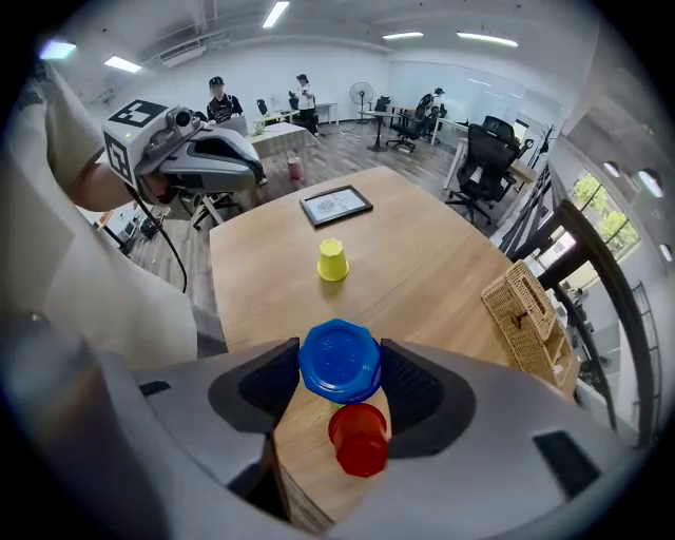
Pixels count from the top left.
Query: Can you tell how far the point at (352,378) is from the camera? Roughly is fine. Spell it out.
Result: seventy-six millimetres
Query: the depth at the point at (368,249)? Roughly is fine. Spell it out.
Result: four hundred fourteen millimetres
Query: At what distance from the camera does the point at (434,357) appear? Roughly is fine. Spell it out.
Result: sixty-one millimetres
Query: the point at (226,305) or the point at (317,407) nearer to camera
Result: the point at (317,407)
Query: Calculate the distance from the point at (352,378) to the point at (317,407). Roughly is fine. Spell it out.
Result: two hundred forty-seven millimetres
Query: From the camera's point of view, is the point at (335,191) or the point at (305,178) farther away?
Result: the point at (305,178)
Query: Please determine how far apart the point at (226,305) and the point at (434,357) are. Roughly is fine. Spell it out.
Result: four hundred nineteen millimetres
